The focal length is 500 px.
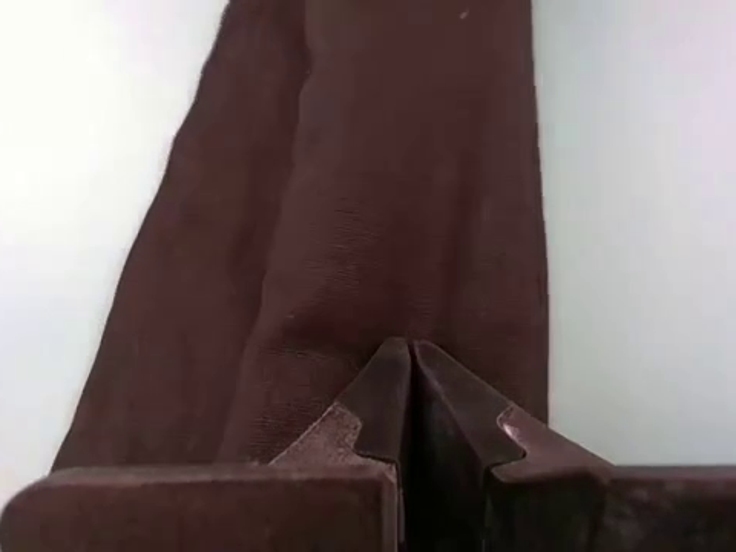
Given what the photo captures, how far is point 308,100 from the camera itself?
14.7 centimetres

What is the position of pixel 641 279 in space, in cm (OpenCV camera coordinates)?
(8.2, 0.1, 14.8)

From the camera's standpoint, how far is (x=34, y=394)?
5.99 inches

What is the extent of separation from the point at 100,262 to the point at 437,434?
0.14 metres

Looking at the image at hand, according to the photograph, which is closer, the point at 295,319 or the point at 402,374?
the point at 402,374

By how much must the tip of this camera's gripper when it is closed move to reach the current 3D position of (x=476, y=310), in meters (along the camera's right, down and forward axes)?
(0.018, -0.011, 0.018)

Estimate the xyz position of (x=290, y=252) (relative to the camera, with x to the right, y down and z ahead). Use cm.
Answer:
(-2.1, -0.6, 13.3)

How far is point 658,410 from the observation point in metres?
0.13

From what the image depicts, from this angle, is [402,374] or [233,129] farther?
[233,129]

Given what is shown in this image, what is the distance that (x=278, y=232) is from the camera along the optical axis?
141 millimetres

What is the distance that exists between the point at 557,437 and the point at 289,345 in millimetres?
74

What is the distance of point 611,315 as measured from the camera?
14.4cm

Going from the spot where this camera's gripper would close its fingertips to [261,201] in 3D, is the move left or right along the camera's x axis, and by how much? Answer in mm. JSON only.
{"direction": "left", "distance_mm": 41}

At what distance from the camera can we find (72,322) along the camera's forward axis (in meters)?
0.16

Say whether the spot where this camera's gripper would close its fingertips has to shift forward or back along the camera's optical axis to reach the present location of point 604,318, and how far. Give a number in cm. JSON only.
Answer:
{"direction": "forward", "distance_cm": 3.5}

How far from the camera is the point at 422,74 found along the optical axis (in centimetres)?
14.4

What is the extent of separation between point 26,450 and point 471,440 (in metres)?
0.14

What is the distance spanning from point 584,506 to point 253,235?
0.12 meters

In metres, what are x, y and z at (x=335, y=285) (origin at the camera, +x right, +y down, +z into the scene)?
(-0.008, 0.003, 0.125)

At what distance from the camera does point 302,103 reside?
0.486 feet

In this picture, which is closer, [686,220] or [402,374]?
[402,374]

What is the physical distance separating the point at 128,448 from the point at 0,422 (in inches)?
1.92

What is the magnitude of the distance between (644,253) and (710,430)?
5.3 cm

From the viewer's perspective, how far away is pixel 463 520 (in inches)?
2.75

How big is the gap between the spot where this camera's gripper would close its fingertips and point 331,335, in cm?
2.3
